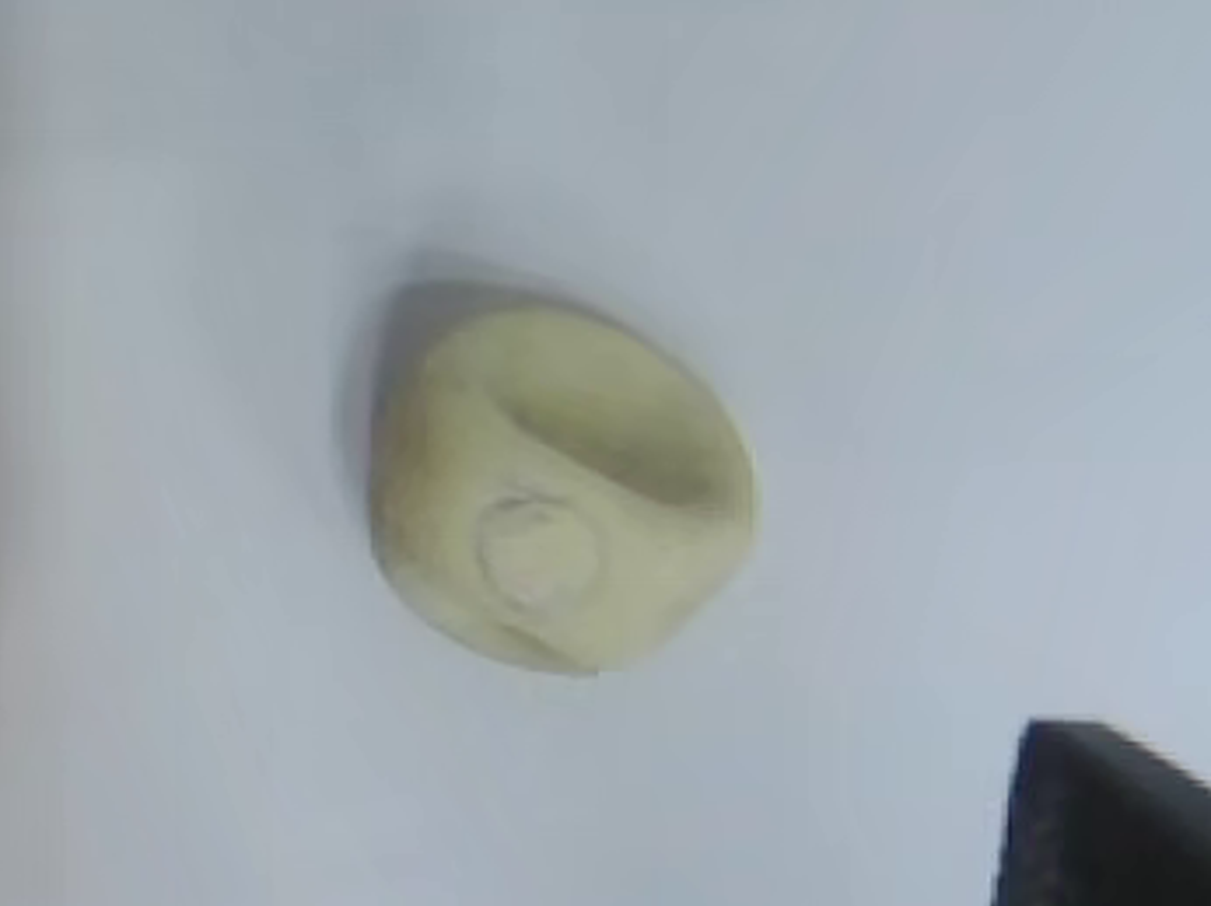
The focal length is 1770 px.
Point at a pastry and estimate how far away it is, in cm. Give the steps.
Position in the image: (561, 487)
Edges: (368, 456), (757, 508)
Size in the image = √((757 - 368)² + (508 - 456)²) = 392 px
Actual size ≈ 6.3 cm
Depth = focal length × actual size / size in the image = 1770 × 6.3 / 392 = 28.4 cm
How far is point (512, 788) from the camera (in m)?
0.317
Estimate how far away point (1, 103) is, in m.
0.314
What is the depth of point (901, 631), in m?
0.304
